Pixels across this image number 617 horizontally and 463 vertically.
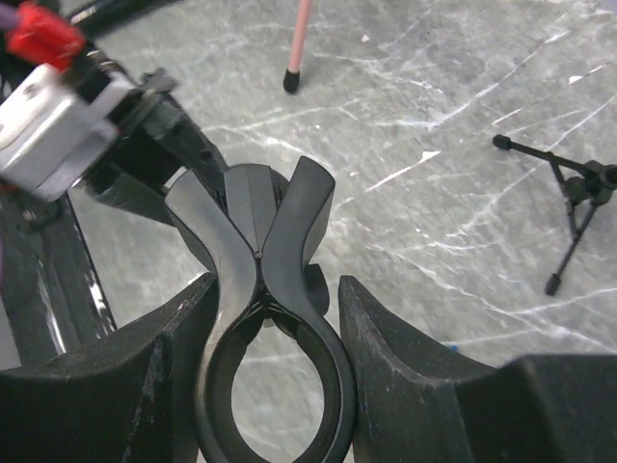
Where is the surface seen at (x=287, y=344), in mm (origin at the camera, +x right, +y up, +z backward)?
(-23, -125, -461)

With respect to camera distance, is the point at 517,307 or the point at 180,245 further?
the point at 180,245

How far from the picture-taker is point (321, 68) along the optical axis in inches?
21.01

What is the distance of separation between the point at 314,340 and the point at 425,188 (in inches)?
15.89

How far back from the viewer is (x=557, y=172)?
1.452 feet

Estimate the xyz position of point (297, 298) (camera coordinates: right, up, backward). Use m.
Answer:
(-0.003, -0.018, -0.115)

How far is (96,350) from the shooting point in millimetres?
79

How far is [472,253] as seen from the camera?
1.527 feet

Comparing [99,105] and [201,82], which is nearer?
[99,105]

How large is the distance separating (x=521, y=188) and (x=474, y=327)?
16.5 cm

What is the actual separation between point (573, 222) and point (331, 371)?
17.37 inches

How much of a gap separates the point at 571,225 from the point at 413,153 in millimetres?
185

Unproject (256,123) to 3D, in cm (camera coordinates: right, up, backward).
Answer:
(-6.6, 13.6, -52.5)

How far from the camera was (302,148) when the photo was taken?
51.2cm

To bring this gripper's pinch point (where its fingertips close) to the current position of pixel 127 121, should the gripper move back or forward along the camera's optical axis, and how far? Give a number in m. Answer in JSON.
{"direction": "forward", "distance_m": 0.040}

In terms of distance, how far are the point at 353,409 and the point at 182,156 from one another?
0.172 metres

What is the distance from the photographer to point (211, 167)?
247 mm

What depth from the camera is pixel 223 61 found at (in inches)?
21.66

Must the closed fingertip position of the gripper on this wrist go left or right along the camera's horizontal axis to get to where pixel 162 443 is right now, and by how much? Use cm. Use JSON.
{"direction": "left", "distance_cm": 2.0}

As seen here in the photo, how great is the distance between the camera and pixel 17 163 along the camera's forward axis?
0.159 meters

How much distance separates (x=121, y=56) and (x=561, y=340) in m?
0.643

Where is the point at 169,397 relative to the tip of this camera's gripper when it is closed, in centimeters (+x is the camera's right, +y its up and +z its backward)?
(-2.0, -1.8, 6.0)

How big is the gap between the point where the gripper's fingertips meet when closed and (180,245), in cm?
37.9

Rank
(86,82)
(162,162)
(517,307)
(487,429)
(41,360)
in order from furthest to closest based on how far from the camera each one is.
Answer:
(41,360) > (517,307) > (162,162) > (86,82) > (487,429)

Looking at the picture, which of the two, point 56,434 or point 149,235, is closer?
point 56,434

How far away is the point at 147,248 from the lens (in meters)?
0.502

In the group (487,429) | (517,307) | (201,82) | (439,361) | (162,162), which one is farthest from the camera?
(201,82)
